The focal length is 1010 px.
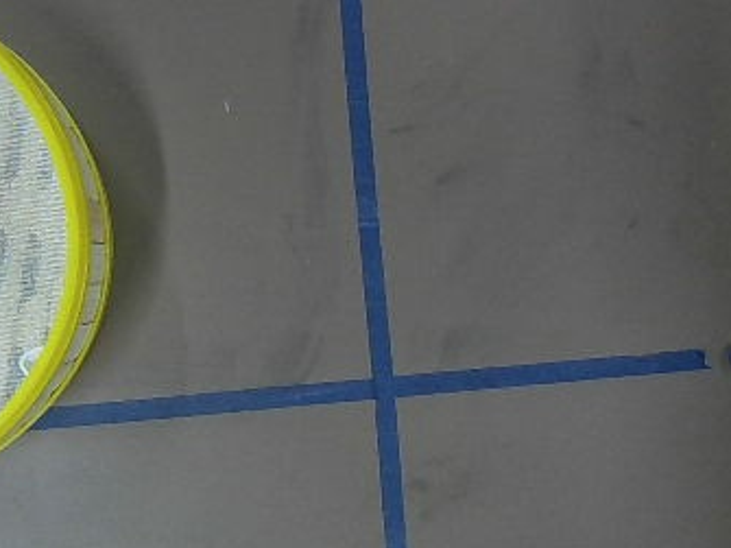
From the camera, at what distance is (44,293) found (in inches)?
16.88

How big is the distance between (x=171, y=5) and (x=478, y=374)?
224mm

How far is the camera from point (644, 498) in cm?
48.6

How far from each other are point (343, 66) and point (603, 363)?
18.6cm

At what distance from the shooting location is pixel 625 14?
0.483m

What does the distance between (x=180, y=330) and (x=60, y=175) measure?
0.337 ft

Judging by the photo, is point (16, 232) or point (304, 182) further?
point (304, 182)

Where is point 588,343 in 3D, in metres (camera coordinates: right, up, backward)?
(0.105, -0.033, -0.483)

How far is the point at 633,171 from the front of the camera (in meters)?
0.484

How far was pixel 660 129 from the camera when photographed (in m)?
0.486

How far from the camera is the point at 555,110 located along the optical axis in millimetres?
480

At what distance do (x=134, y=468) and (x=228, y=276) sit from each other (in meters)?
0.099

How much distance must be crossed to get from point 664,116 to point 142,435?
287mm

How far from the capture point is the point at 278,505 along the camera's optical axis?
469 millimetres

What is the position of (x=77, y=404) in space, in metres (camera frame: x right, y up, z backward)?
(-0.133, -0.060, -0.459)

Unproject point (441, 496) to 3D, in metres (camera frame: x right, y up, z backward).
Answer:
(0.036, -0.105, -0.477)

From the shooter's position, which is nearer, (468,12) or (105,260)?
(105,260)

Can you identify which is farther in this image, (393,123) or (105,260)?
(393,123)

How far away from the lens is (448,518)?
0.477m

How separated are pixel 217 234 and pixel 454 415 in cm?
14.0

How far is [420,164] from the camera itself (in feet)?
1.555
